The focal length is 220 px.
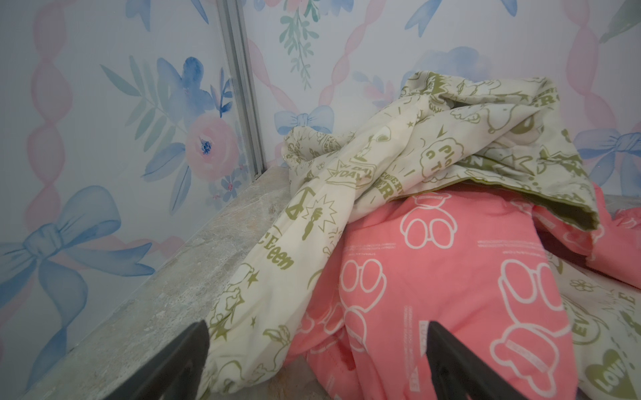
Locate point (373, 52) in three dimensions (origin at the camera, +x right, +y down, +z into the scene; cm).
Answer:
(10.7, -26.2, 41.2)

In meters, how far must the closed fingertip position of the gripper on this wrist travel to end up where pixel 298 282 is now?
0.052

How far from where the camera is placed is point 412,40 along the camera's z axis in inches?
15.30

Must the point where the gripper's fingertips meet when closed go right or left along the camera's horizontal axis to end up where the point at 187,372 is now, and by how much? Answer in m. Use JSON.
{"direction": "left", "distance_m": 0.045}

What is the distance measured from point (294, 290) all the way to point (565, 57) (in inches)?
20.55

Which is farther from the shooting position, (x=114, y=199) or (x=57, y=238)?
(x=114, y=199)

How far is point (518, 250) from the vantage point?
0.466 ft

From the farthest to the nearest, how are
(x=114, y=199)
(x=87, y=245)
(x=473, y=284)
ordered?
1. (x=114, y=199)
2. (x=87, y=245)
3. (x=473, y=284)

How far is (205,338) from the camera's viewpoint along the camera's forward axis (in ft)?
0.303

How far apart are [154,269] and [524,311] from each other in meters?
0.434

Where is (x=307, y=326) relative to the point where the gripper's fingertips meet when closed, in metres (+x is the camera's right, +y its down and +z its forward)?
(-0.006, 0.040, 0.085)

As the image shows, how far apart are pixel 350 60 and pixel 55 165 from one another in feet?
1.461

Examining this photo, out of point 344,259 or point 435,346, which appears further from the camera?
point 344,259

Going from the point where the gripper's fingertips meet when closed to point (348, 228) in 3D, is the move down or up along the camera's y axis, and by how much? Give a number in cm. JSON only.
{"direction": "up", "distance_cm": 2.9}

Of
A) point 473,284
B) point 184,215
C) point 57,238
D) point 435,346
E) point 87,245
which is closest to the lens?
point 435,346

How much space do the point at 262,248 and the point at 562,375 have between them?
0.185m

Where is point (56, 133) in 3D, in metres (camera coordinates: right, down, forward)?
(-0.262, -0.068, 0.226)

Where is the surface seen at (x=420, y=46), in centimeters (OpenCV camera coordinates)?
(18.2, -25.9, 38.9)

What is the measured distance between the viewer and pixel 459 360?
72mm

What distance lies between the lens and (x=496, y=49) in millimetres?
364

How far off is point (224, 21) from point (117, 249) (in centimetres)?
40.9

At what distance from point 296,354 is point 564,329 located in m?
0.164

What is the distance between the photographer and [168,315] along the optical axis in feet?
0.769

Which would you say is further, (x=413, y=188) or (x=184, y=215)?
(x=184, y=215)

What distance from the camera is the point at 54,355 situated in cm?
24.4

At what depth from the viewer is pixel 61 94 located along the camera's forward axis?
227mm

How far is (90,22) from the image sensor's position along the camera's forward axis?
244 mm
